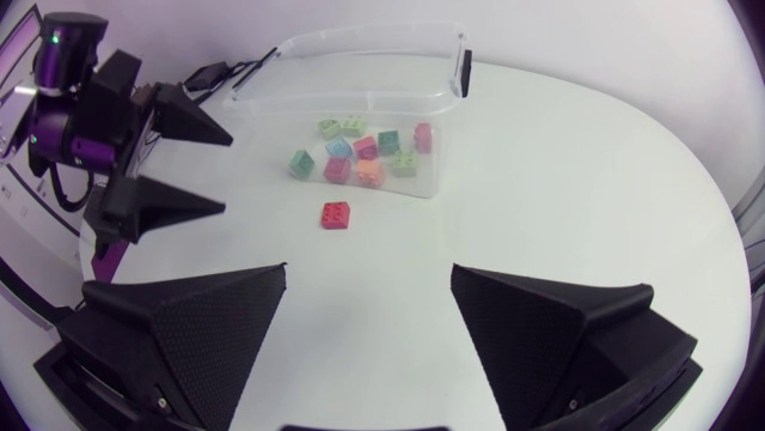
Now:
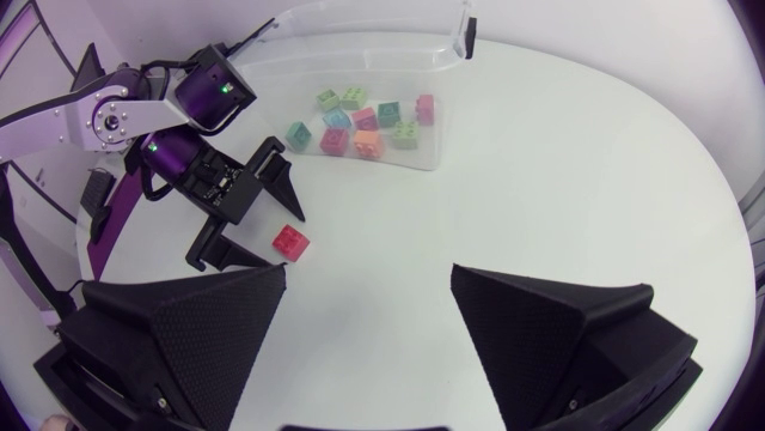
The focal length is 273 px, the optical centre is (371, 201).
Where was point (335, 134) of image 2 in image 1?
[337, 163]
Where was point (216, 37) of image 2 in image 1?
[218, 56]
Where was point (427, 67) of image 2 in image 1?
[424, 108]
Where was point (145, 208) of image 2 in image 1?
hidden
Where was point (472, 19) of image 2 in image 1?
[468, 52]
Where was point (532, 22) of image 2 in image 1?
[526, 41]
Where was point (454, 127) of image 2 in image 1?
[451, 152]
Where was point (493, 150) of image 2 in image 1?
[487, 174]
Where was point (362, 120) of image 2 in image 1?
[363, 149]
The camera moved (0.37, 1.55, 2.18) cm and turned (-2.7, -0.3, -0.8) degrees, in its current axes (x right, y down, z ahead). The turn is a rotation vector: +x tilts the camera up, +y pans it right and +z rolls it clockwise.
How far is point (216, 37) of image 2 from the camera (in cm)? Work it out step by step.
Match in image 1: (218, 56)
Lens distortion: too large to triangulate
Depth by eye ≈ 84.5 cm
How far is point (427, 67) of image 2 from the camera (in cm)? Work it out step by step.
Match in image 1: (424, 108)
Lens distortion: too large to triangulate
Depth by eye ≈ 18.2 cm
